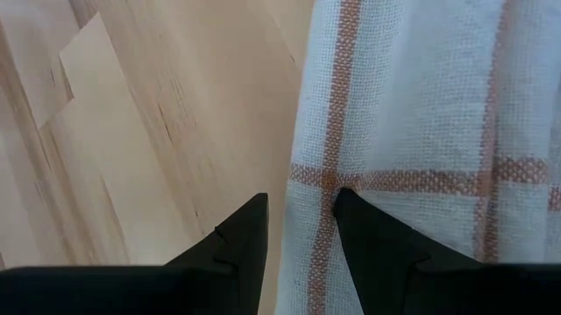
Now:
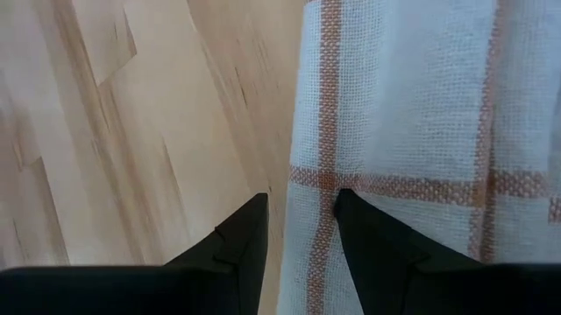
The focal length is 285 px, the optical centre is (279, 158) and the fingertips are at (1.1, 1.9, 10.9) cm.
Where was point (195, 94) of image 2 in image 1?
[127, 133]
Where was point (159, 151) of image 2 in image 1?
[101, 193]
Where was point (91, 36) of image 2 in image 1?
[30, 82]
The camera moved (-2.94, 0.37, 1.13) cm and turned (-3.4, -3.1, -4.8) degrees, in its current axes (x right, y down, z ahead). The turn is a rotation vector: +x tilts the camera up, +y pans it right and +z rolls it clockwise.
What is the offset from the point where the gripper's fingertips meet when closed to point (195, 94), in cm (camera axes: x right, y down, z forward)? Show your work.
In image 1: (127, 133)
Lens distortion: small
Corrected for the turn = (127, 133) rotated by (3.4, 3.1, 4.8) degrees = (148, 105)
Parallax in x = 148 - 195 = -47 px
Pixels from centre = 148 - 279 = -131 px
Depth = (focal length * move right - pixels from centre * move ahead) / parallax = (285 * (-2.94) - (-131) * 1.13) / (-47) = (-837.9 - (-148.03)) / (-47) = -689.87 / (-47) = 14.7 cm
Right of the camera = (x - centre x) * depth / focal length = (195 - 279) * 14.7 / 285 = -4.3 cm
Down from the camera = (y - centre y) * depth / focal length = (94 - 158) * 14.7 / 285 = -3.3 cm
From the fingertips = (right, down, depth) - fingertips = (-4.3, -3.3, 14.7) - (1.1, 1.9, 10.9) = (-5.4, -5.2, 3.8) cm
Between the fingers? no
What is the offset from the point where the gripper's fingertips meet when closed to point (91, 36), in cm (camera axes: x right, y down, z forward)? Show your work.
In image 1: (30, 82)
Lens distortion: small
Corrected for the turn = (30, 82) rotated by (3.4, 3.1, 4.8) degrees = (59, 48)
Parallax in x = 59 - 91 = -32 px
Pixels from centre = 59 - 279 = -220 px
Depth = (focal length * move right - pixels from centre * move ahead) / parallax = (285 * (-2.94) - (-220) * 1.13) / (-32) = (-837.9 - (-248.6)) / (-32) = -589.3 / (-32) = 18.4 cm
Right of the camera ≈ -12.3 cm
Down from the camera ≈ -8.0 cm
From the fingertips = (right, down, depth) - fingertips = (-12.3, -8.0, 18.4) - (1.1, 1.9, 10.9) = (-13.4, -9.9, 7.5) cm
Between the fingers? no
